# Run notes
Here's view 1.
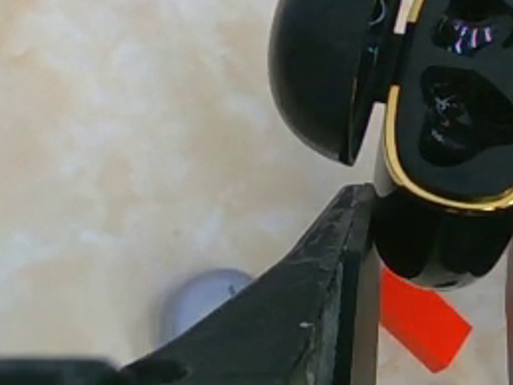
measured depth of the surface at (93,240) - 0.378 m
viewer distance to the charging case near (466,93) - 0.122 m
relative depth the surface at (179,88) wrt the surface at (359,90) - 0.303 m
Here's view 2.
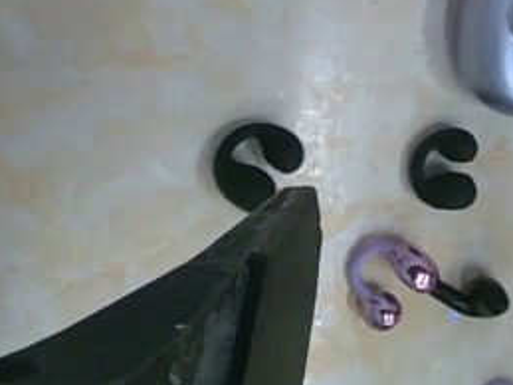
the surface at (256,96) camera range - 0.256 m
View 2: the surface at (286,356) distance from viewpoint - 0.126 m
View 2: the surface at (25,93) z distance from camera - 0.235 m
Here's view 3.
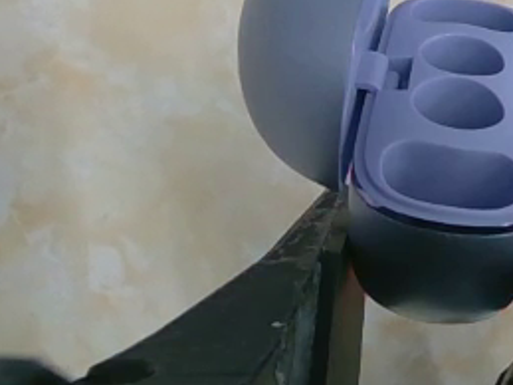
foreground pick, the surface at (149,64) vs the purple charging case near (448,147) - the purple charging case near (448,147)
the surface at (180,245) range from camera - 0.362 m
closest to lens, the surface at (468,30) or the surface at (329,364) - the surface at (329,364)
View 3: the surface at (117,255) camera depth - 0.351 m
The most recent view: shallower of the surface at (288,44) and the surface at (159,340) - the surface at (159,340)
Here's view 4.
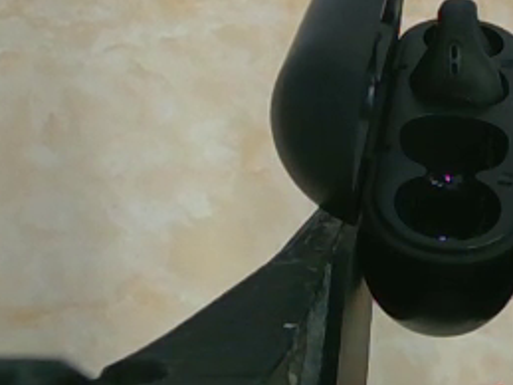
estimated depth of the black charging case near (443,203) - 0.119 m
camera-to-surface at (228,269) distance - 0.480 m
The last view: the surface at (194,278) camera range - 0.473 m
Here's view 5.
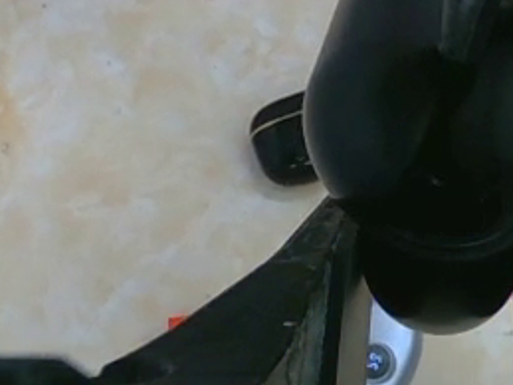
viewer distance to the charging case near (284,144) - 0.414 m
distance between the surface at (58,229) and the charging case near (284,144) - 0.114 m
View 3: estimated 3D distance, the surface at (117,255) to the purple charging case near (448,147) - 0.251 m
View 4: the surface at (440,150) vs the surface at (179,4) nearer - the surface at (440,150)
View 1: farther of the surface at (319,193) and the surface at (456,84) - the surface at (319,193)
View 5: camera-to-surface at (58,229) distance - 0.436 m
